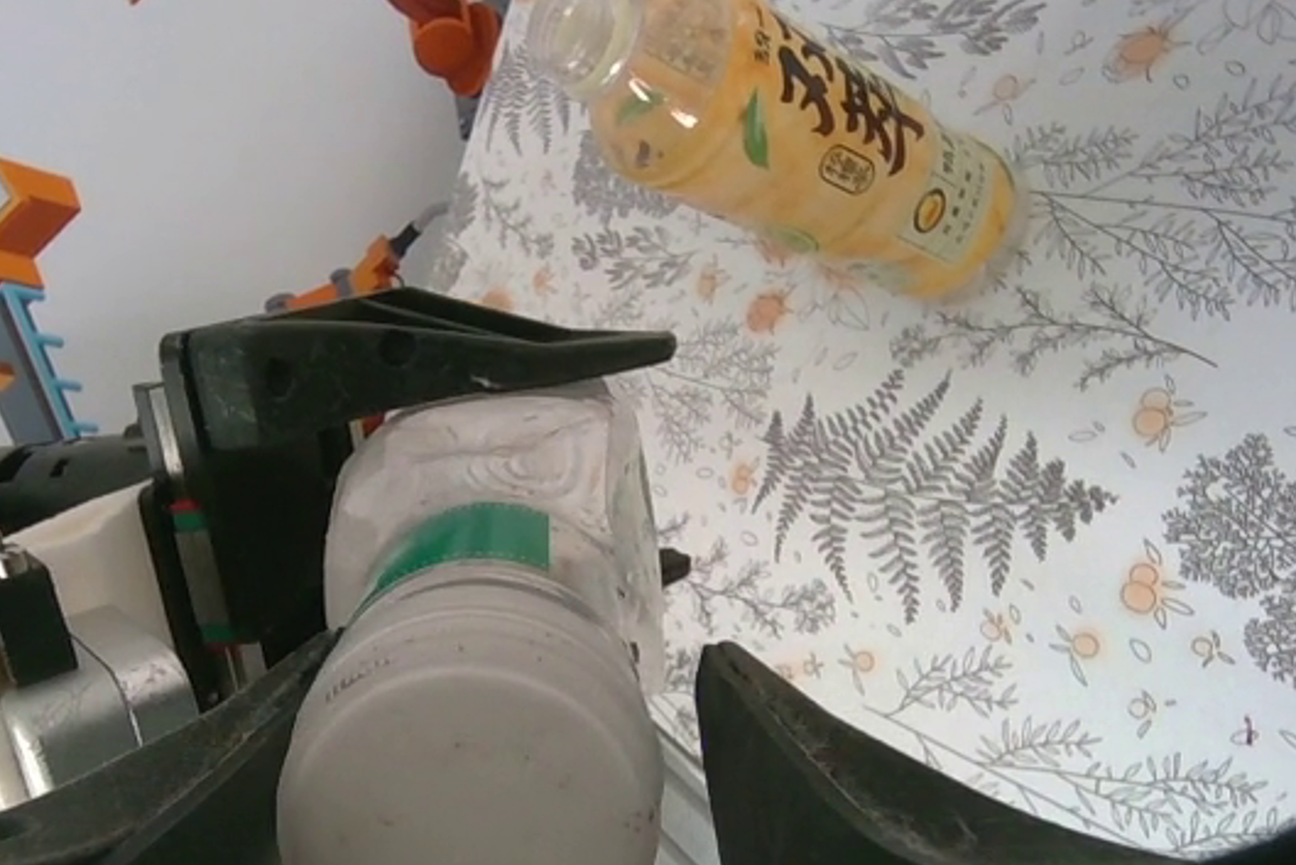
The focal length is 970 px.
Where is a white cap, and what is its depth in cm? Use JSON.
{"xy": [469, 809], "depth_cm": 10.3}
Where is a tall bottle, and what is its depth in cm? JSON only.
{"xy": [723, 111], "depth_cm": 27.1}
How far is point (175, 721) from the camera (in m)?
0.140
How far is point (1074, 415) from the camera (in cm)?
34.7
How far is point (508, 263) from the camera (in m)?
0.644
